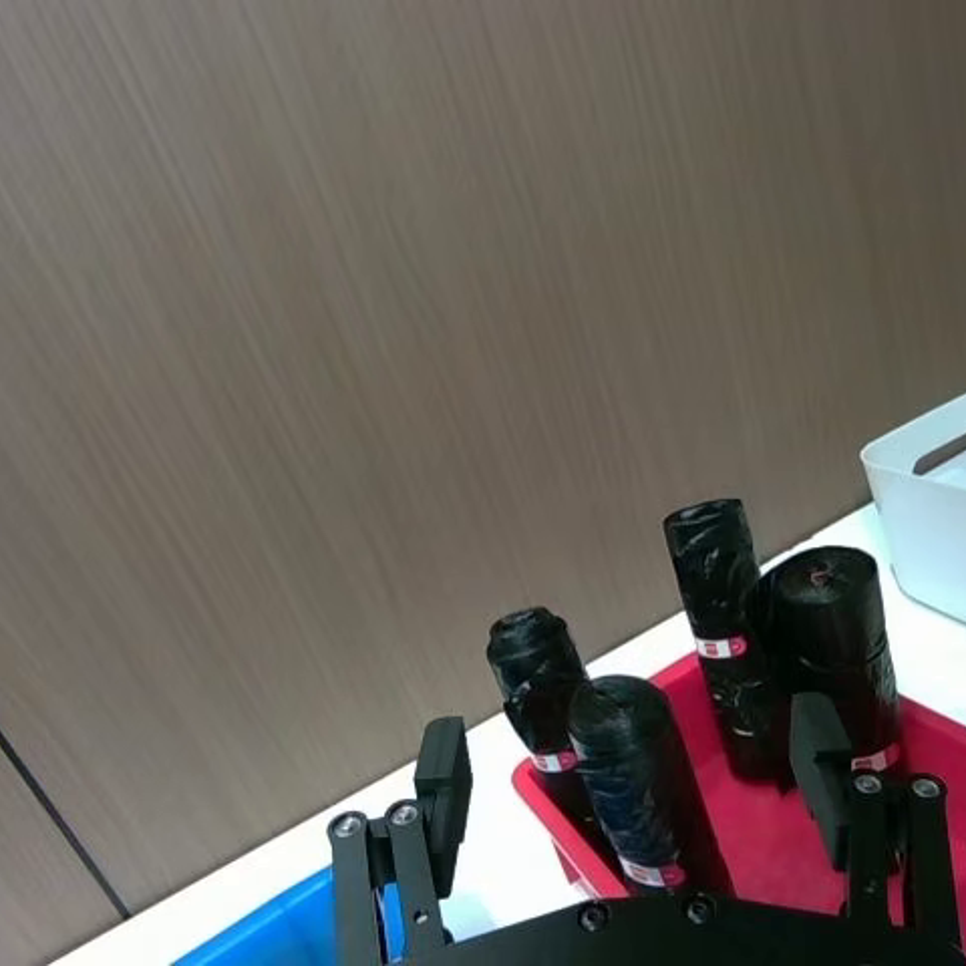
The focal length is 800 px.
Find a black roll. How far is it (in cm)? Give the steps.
Pixel: (636, 769)
Edge pixels: (595, 809), (694, 775)
Apparent span = √((694 − 595)² + (809 − 775)²) = 105 px
True span ≈ 4.1 cm
Depth = focal length × true span ÷ apparent span = 800 × 4.1 ÷ 105 = 31.2 cm
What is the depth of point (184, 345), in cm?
47.2
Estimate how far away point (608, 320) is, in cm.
59.1
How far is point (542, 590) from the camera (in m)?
0.606
